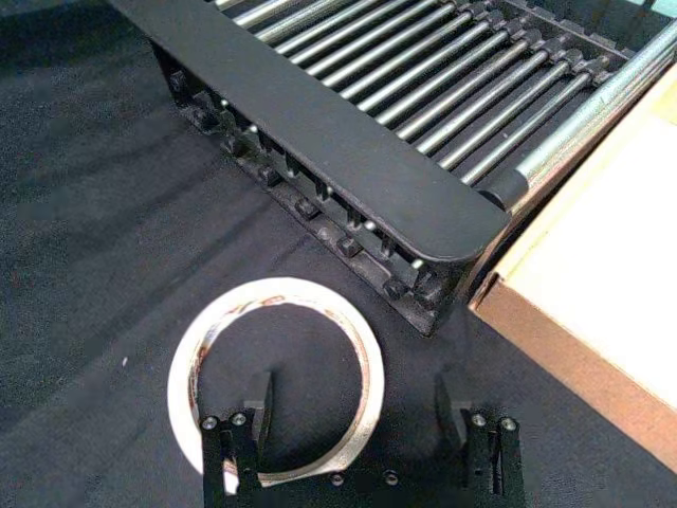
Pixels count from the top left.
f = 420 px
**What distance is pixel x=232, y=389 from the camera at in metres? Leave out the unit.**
0.186

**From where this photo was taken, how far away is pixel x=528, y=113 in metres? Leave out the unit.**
0.266

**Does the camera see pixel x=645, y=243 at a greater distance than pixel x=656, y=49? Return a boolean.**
true

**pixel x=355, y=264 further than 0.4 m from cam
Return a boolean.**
false

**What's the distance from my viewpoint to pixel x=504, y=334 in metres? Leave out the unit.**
0.196

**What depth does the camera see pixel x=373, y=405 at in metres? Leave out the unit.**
0.172

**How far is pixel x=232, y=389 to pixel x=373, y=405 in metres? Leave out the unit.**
0.064

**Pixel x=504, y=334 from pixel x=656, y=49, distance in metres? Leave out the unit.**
0.141

